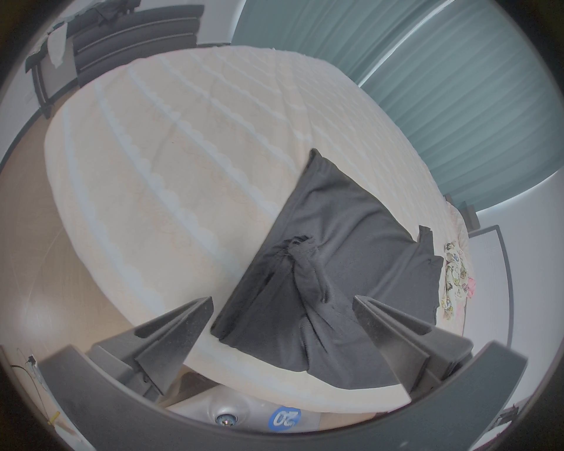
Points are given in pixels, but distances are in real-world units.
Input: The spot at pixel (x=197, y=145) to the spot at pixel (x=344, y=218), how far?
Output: 22.4 cm
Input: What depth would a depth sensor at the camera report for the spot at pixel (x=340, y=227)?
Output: 20.5 cm
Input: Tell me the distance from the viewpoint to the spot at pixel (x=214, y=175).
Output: 16.3 cm
